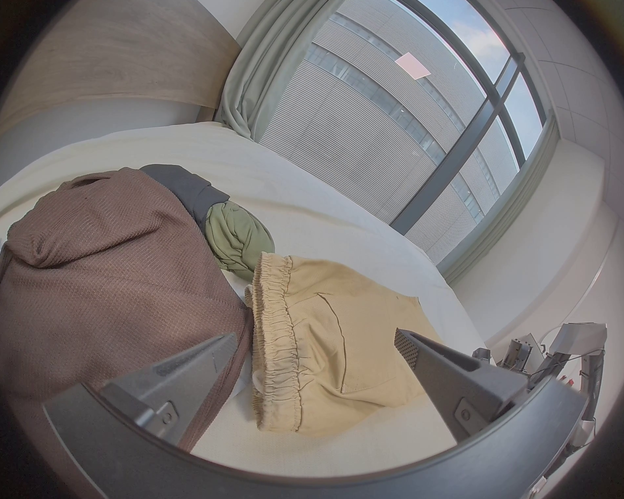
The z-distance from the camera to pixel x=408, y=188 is 124.6 centimeters.
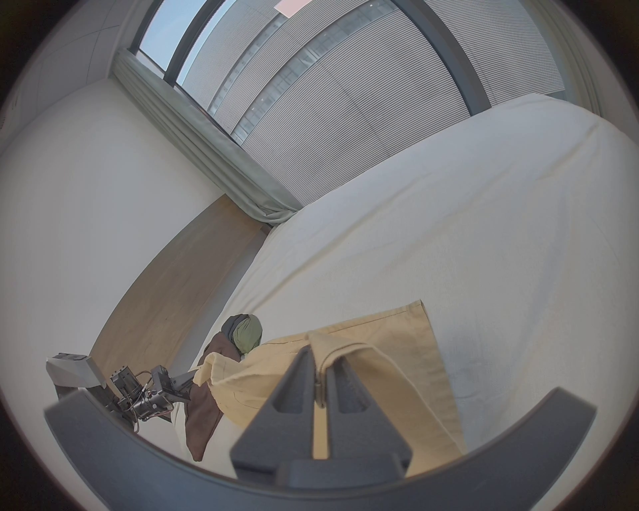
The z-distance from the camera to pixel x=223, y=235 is 106.7 centimeters.
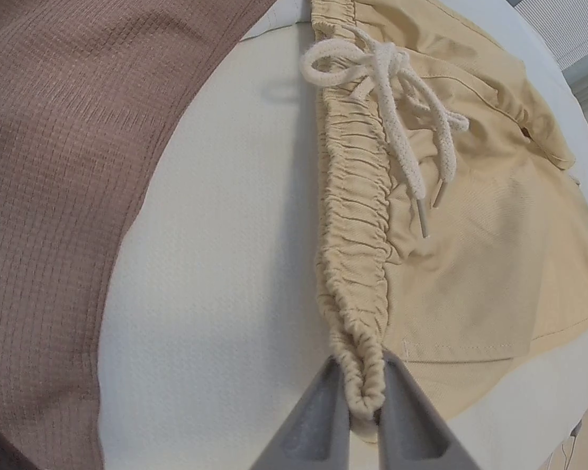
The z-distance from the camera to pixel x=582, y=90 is 96.1 centimeters.
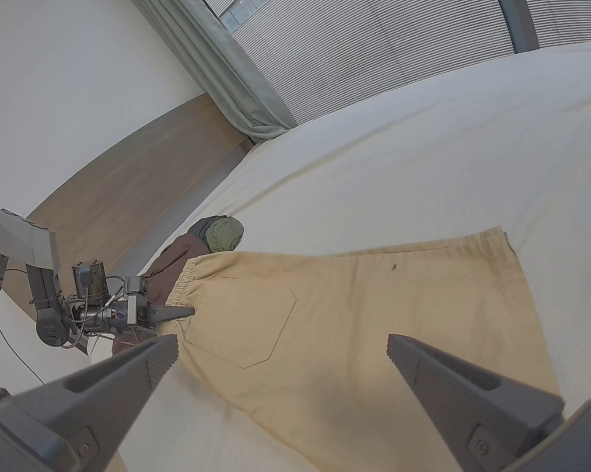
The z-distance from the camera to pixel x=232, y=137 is 127.0 centimeters.
